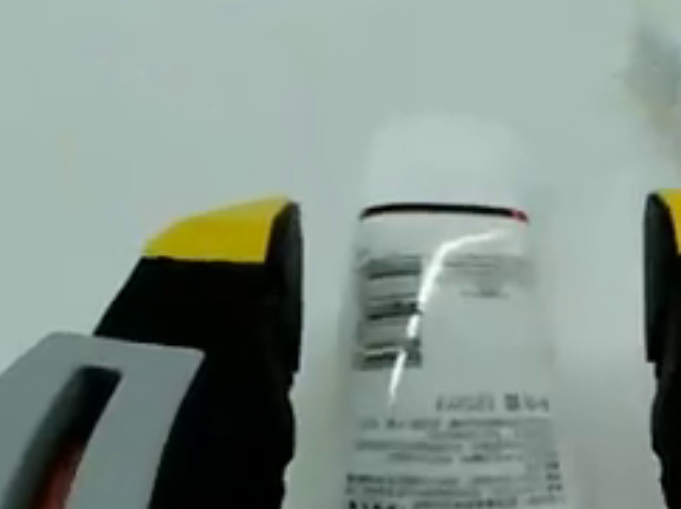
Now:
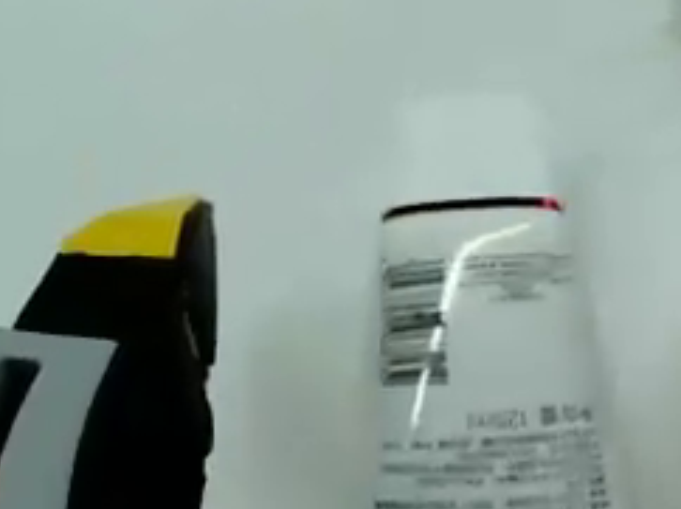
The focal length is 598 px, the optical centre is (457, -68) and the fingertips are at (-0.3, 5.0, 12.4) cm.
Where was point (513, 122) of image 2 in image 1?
[480, 147]
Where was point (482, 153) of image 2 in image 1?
[454, 167]
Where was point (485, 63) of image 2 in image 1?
[455, 86]
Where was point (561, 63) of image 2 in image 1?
[526, 95]
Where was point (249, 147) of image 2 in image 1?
[225, 140]
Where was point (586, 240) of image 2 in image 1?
[544, 259]
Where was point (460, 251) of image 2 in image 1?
[437, 249]
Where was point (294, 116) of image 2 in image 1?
[270, 115]
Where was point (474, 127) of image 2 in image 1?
[451, 141]
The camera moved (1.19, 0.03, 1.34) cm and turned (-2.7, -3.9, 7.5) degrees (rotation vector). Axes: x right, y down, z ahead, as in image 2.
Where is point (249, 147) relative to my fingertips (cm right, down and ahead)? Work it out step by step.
In image 1: (225, 140)
Lens distortion: large, but it has little effect on this depth
Without the rotation = (225, 140) rotated by (2.7, 3.9, -7.5) degrees = (300, 129)
Disparity in x = 300 - 249 = 51 px
Pixels from centre = 300 - 457 = -157 px
Depth = (focal length · move right - pixels from centre · move ahead) / disparity = (598 · 1.19 - (-157) · 1.34) / 51 = (711.62 - (-210.38)) / 51 = 922 / 51 = 18.1 cm
Right of the camera ≈ -6.9 cm
Down from the camera ≈ 7.1 cm
Offset = (right, down, depth) - fingertips = (-6.9, 7.1, 18.1) - (-0.3, 5.0, 12.4) = (-6.6, 2.1, 5.7) cm
Would closing now pinch that exact spot? no
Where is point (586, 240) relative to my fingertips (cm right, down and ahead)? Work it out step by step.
In image 1: (544, 259)
Lens distortion: large, but it has little effect on this depth
Without the rotation = (544, 259) rotated by (2.7, 3.9, -7.5) degrees = (623, 211)
Disparity in x = 623 - 586 = 37 px
Pixels from centre = 623 - 457 = 166 px
Depth = (focal length · move right - pixels from centre · move ahead) / disparity = (598 · 1.19 - 166 · 1.34) / 37 = (711.62 - 222.44) / 37 = 489.18 / 37 = 13.2 cm
Right of the camera ≈ 3.2 cm
Down from the camera ≈ 7.6 cm
Offset = (right, down, depth) - fingertips = (3.2, 7.6, 13.2) - (-0.3, 5.0, 12.4) = (3.5, 2.6, 0.8) cm
Would closing now pinch that exact spot? no
